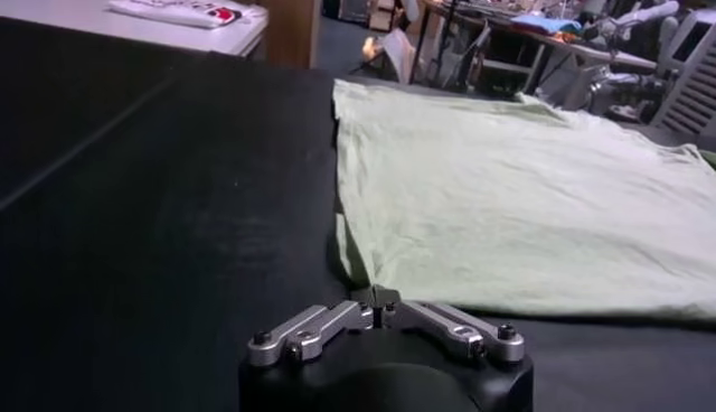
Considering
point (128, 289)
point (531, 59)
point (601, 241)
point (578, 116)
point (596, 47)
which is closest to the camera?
point (128, 289)

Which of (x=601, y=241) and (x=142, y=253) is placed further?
(x=601, y=241)

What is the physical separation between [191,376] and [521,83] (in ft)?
13.642

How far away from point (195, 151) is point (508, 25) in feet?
6.565

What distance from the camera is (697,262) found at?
0.320 metres

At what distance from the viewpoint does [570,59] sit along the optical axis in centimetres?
308.2

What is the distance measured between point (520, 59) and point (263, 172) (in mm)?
4004

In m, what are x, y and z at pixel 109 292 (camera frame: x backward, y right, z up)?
(-0.196, -0.134, -0.046)

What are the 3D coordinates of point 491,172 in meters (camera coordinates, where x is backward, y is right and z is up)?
(-0.401, 0.146, 0.037)

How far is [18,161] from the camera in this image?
0.897ft

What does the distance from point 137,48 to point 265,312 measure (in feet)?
1.702

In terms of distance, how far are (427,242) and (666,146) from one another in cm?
57.0

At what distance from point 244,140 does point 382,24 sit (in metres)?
5.684

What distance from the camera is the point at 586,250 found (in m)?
0.308

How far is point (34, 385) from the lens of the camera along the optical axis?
154mm

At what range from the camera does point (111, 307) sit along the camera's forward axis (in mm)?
189

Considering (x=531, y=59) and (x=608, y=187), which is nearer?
(x=608, y=187)

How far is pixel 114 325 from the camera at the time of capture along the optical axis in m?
0.181

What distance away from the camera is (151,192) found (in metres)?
0.271

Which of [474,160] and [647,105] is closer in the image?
[474,160]

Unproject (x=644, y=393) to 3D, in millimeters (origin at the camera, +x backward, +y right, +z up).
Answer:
(-206, 162, -105)

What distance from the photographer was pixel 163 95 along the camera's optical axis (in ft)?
1.367

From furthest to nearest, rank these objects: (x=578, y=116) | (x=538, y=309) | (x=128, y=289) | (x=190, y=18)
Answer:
(x=190, y=18), (x=578, y=116), (x=538, y=309), (x=128, y=289)
